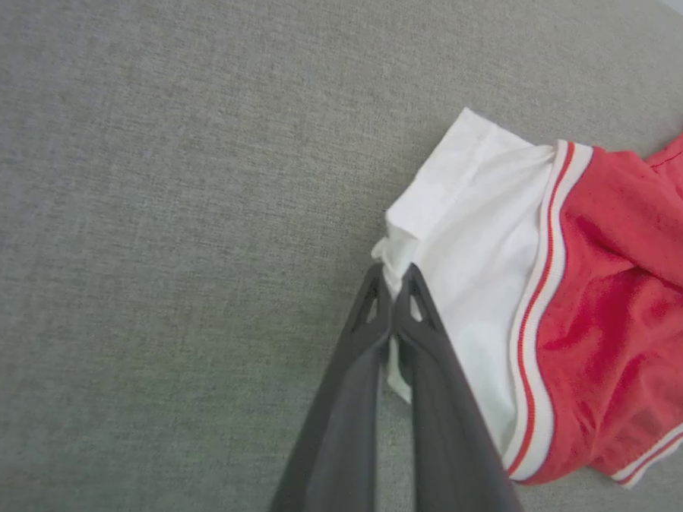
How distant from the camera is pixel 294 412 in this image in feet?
0.444

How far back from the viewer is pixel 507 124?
0.616 feet

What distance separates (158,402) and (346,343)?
0.267 ft

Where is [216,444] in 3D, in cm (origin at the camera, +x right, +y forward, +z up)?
(-4.1, 12.8, -6.2)

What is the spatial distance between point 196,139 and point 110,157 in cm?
2.9

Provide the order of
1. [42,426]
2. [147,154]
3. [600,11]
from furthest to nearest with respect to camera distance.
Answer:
[600,11] > [147,154] > [42,426]

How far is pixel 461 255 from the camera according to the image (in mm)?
146

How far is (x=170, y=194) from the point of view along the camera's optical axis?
137mm

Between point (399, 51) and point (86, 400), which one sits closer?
point (86, 400)

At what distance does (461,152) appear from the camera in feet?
0.527

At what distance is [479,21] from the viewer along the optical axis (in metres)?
0.203

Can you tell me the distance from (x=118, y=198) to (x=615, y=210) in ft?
0.712

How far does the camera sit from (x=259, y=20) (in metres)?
0.163

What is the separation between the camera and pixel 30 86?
0.438 ft

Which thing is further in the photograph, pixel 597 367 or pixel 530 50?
pixel 530 50

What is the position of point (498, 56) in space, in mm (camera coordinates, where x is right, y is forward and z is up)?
(89, 200, 114)

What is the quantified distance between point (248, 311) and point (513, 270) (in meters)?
0.112

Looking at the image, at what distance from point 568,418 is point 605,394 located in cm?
2.4

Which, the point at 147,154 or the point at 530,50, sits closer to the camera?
the point at 147,154

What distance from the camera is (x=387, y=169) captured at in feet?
0.531

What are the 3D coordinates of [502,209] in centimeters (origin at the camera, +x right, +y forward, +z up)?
(7.0, 15.6, 2.1)

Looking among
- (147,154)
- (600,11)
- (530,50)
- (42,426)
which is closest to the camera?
(42,426)
